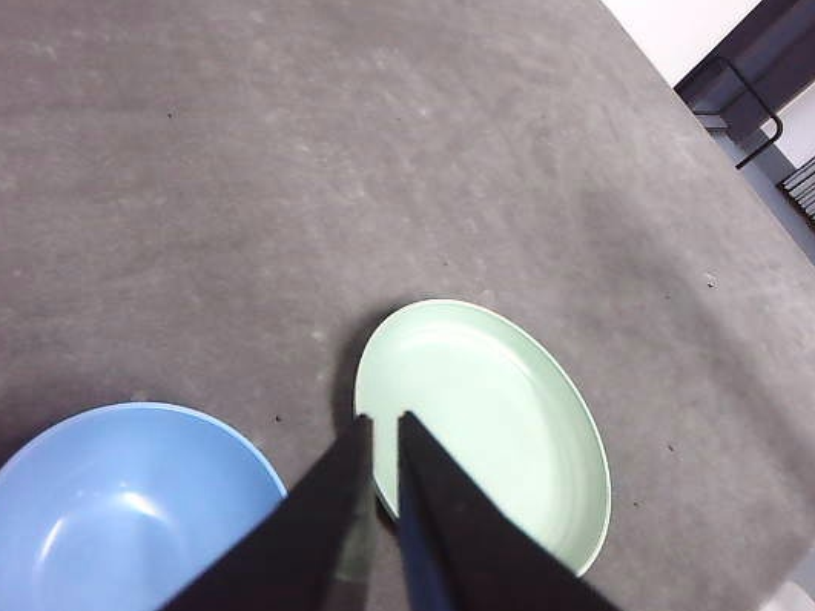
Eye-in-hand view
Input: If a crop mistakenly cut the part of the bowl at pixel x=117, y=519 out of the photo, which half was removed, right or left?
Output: left
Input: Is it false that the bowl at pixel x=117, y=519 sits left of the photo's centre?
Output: no
